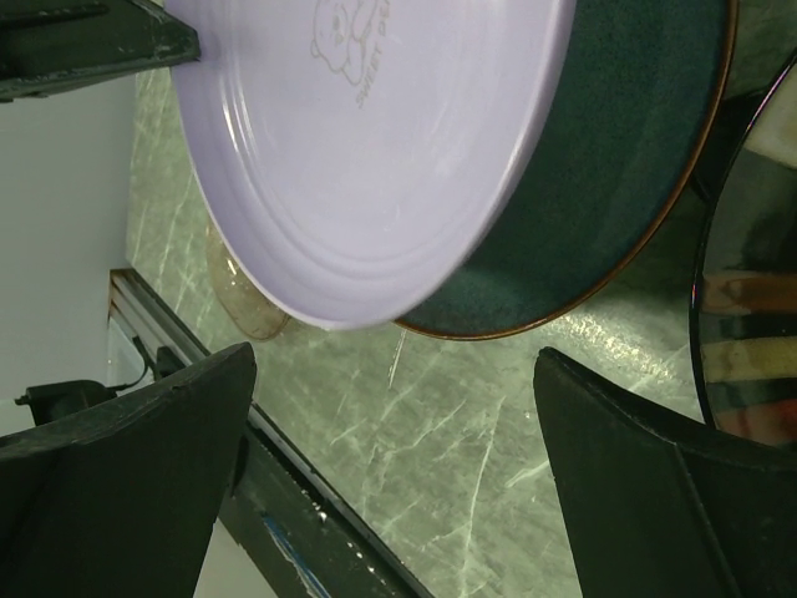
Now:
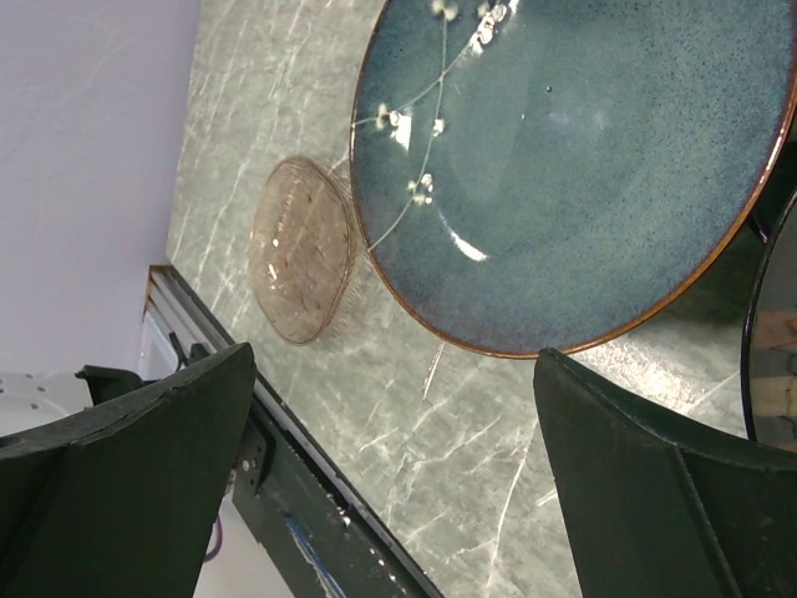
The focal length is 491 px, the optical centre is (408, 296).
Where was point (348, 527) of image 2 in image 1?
[324, 522]
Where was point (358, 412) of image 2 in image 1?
[326, 406]
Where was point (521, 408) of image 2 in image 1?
[485, 390]
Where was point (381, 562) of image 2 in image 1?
[359, 555]
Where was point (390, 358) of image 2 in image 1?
[354, 348]
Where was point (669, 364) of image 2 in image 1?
[626, 336]
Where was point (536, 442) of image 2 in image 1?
[502, 424]
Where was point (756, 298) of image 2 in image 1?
[701, 262]
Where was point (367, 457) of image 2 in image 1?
[339, 450]
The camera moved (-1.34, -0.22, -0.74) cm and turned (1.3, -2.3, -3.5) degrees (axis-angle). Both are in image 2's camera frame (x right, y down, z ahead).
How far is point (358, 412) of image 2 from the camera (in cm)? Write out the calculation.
Same point in image 1: (326, 406)
Lens distortion: small
With the camera's turn undone = (326, 406) rotated by (-1.3, 2.3, 3.5) degrees = (339, 412)
Shift in x = 339 - 358 = -19 px
Pixels from centre = 339 - 408 = -69 px
Depth = (focal length * move right - pixels from centre * move ahead) / shift = (491 * (-1.34) - (-69) * (-0.74)) / (-19) = (-657.94 - 51.06) / (-19) = -709 / (-19) = 37.3 cm
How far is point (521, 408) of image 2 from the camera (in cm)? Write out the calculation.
Same point in image 1: (485, 390)
Lens distortion: small
With the camera's turn undone = (485, 390) rotated by (-1.3, 2.3, 3.5) degrees = (499, 407)
Shift in x = 499 - 521 = -22 px
Pixels from centre = 499 - 408 = 91 px
Depth = (focal length * move right - pixels from centre * move ahead) / shift = (491 * (-1.34) - 91 * (-0.74)) / (-22) = (-657.94 - (-67.34)) / (-22) = -590.6 / (-22) = 26.8 cm
